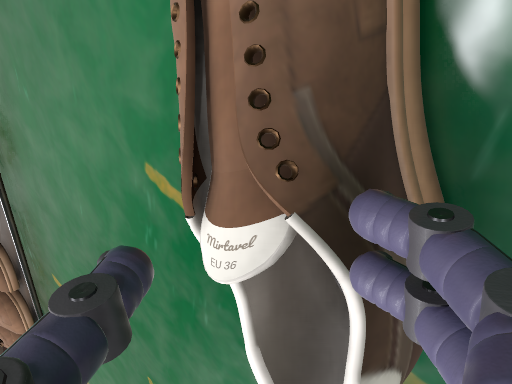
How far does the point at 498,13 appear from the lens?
0.138 meters

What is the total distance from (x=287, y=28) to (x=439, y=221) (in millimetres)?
74

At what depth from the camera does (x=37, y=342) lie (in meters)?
0.067

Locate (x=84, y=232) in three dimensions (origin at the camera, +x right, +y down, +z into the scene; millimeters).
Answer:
(-193, 46, 489)

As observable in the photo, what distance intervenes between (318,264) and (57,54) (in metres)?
0.282

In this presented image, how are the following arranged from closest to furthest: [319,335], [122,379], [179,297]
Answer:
[319,335] → [179,297] → [122,379]

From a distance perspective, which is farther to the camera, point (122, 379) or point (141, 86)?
point (122, 379)

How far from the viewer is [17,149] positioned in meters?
0.529

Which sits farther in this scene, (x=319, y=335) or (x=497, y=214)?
(x=319, y=335)

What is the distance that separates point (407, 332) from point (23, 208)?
65.0 centimetres

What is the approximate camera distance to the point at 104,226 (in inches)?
17.35

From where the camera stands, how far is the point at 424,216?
0.249 feet

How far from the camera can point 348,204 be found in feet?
0.430

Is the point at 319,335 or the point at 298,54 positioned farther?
the point at 319,335

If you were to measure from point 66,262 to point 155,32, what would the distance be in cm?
43.0

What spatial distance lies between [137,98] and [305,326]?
19.3cm

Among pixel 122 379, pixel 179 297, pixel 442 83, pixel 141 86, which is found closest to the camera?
pixel 442 83

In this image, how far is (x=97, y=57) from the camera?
314 mm

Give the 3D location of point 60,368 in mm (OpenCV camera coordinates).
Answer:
(-30, 27, 66)

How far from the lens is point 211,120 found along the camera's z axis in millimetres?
149

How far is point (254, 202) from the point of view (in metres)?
0.134

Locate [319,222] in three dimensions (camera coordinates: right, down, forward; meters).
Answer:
(0.018, 0.009, 0.124)

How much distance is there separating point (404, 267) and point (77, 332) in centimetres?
6.3
